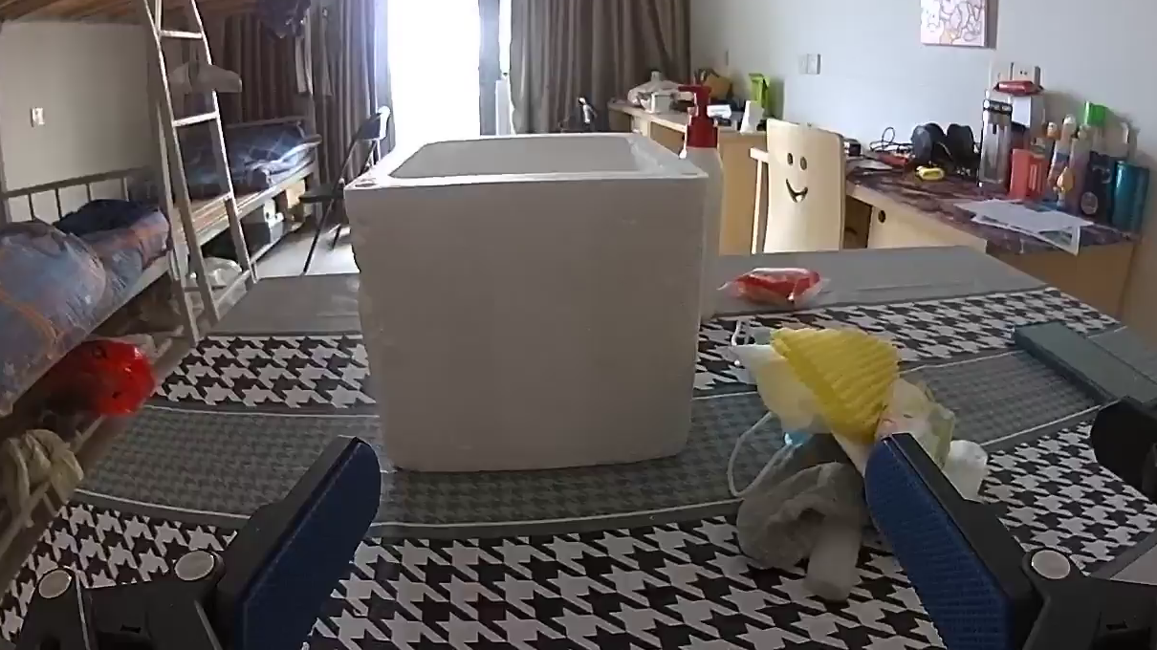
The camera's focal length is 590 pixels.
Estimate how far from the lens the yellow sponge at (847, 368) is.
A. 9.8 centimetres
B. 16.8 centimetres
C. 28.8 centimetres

C

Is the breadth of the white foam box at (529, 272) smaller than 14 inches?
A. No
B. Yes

B

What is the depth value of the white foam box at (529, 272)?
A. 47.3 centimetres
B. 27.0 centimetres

B

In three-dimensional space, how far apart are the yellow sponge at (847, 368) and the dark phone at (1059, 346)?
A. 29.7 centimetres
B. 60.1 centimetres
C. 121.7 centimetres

A

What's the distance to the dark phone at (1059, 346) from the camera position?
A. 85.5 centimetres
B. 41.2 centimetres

B

